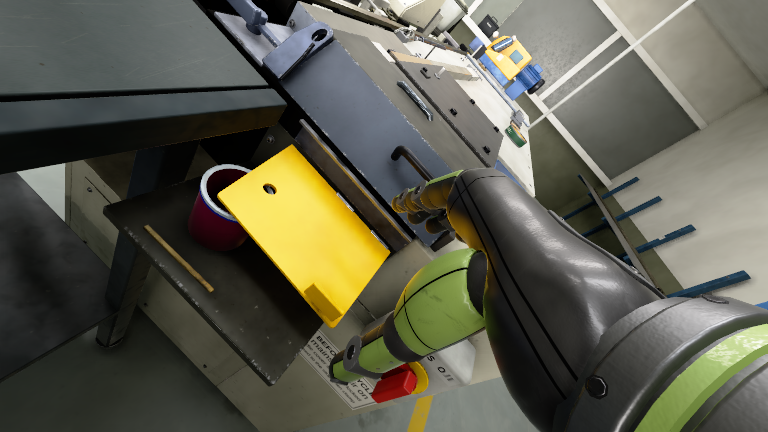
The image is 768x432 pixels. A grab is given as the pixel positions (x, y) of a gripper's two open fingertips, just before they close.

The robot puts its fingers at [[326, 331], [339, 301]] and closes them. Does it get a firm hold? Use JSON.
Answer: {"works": true}

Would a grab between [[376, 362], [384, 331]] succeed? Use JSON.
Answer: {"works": false, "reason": "misses"}

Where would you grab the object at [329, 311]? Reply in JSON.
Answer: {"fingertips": [[305, 324], [331, 285]]}

